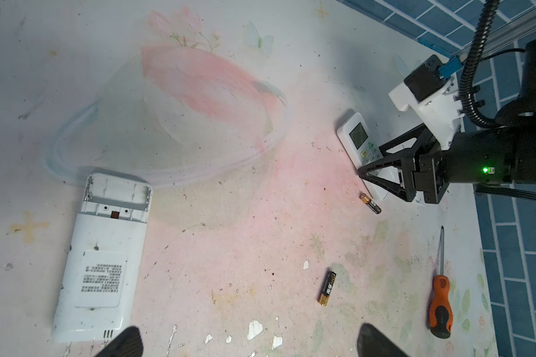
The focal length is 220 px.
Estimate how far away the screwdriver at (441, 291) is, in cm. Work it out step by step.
True size ≈ 19.9 cm
Opposite edges: (441, 228), (441, 338)
Size in the image = 338 - 228 = 110 px
Depth = focal length × true size / size in the image = 220 × 19.9 / 110 = 39.8 cm
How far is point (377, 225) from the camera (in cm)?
37.3
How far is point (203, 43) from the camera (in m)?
0.267
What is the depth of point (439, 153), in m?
0.270
